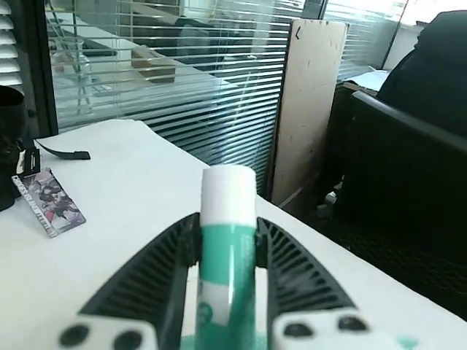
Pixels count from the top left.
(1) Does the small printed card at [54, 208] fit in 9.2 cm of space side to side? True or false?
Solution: True.
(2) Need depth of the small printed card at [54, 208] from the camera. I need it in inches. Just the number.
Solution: 17.4
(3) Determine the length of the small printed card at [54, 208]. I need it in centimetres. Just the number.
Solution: 9.2
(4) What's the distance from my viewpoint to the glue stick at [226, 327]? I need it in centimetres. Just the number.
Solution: 12.0
